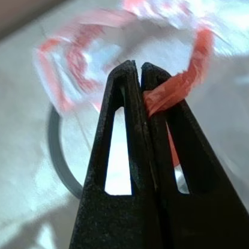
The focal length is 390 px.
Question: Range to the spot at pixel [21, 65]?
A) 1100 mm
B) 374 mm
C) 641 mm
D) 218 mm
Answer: C

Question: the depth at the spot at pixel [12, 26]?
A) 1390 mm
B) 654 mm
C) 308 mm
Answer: B

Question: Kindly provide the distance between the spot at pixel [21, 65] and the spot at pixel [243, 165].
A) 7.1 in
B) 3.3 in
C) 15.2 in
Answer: C

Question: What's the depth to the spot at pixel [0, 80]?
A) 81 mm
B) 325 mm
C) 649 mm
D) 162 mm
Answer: C

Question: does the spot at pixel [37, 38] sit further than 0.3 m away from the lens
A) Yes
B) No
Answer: A

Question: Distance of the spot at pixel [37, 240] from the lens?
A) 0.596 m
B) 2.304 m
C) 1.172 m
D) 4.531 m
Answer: A

